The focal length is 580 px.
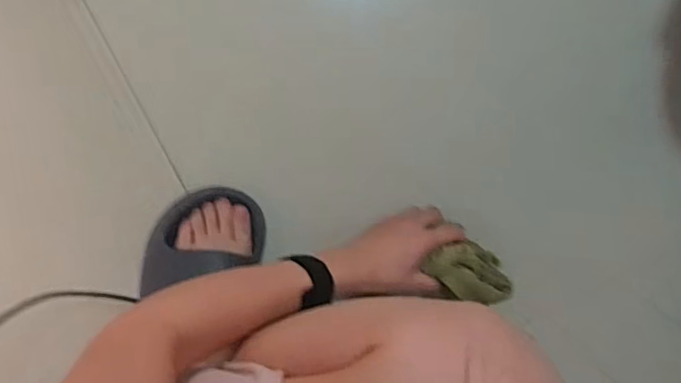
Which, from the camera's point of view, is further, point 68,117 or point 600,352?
point 600,352

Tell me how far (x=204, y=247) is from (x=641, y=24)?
0.585 metres

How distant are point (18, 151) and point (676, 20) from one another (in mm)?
768

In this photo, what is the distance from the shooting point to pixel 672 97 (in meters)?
0.728

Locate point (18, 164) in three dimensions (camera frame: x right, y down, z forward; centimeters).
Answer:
(-36.5, -3.1, 65.4)

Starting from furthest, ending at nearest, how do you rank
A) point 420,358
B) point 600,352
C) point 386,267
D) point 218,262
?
point 600,352 → point 218,262 → point 386,267 → point 420,358

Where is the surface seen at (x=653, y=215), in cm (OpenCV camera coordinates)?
(51.5, 3.9, 94.9)

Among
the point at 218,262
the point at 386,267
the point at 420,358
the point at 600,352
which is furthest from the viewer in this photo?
the point at 600,352

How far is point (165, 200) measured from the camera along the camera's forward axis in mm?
643

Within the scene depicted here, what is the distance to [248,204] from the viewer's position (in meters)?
0.638

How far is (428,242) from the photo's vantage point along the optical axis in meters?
0.577

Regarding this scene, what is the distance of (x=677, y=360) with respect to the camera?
0.849m

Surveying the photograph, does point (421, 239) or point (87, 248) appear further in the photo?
point (87, 248)

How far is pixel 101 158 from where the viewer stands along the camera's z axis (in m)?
0.643

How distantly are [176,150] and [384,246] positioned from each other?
26.1 centimetres

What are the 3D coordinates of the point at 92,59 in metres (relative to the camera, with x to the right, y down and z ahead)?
(-0.266, -0.141, 0.617)

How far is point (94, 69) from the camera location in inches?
24.39

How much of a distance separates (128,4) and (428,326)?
488mm

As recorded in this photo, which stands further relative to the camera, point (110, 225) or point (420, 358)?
point (110, 225)

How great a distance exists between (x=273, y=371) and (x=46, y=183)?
0.434m

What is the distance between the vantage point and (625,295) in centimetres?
96.7

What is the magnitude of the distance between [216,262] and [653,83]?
1.959 feet

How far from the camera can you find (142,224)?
647 mm
